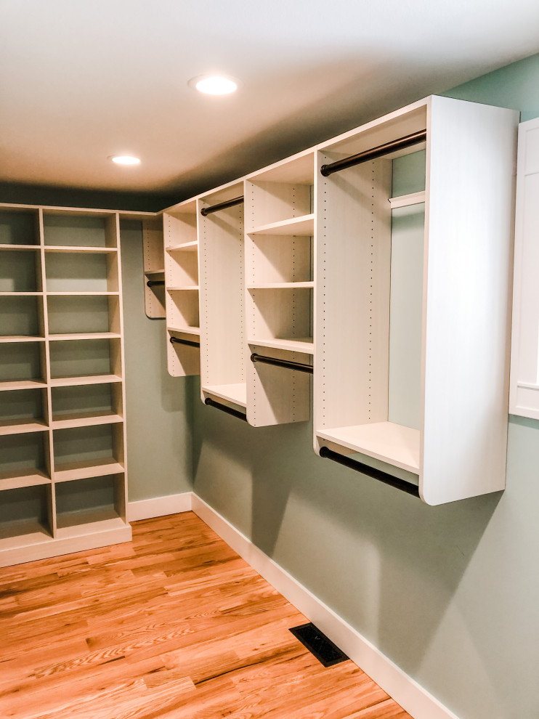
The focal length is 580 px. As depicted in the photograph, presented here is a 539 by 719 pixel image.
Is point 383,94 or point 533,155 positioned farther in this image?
point 383,94

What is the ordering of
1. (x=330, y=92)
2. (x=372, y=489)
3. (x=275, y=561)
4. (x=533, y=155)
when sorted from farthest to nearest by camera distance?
(x=275, y=561) → (x=372, y=489) → (x=330, y=92) → (x=533, y=155)

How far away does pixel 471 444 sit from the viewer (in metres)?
1.72

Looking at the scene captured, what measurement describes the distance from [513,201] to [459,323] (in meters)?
0.41

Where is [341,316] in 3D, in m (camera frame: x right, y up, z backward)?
(0.26, 0.16, -2.11)

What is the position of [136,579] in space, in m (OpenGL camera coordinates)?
(-0.76, -1.27, -3.34)

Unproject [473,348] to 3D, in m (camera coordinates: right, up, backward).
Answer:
(0.60, 0.03, -1.69)

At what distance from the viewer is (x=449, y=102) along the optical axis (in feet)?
5.15

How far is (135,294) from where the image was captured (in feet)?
13.6

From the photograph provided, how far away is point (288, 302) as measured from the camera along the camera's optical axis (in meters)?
2.73

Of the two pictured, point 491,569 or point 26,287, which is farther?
point 26,287

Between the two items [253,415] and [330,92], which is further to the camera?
[253,415]

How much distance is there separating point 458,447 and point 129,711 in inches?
65.7

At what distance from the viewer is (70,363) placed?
13.0 ft

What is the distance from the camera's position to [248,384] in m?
2.66

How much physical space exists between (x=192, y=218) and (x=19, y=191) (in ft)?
3.63

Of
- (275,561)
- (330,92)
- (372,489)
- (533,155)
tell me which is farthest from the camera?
(275,561)

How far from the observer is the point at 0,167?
10.2 ft

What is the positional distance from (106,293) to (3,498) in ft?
5.00

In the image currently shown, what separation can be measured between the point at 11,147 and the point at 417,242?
189cm

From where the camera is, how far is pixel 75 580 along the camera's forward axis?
3344 millimetres

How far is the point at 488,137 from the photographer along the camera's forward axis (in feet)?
5.39

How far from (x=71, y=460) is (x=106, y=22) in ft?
10.3
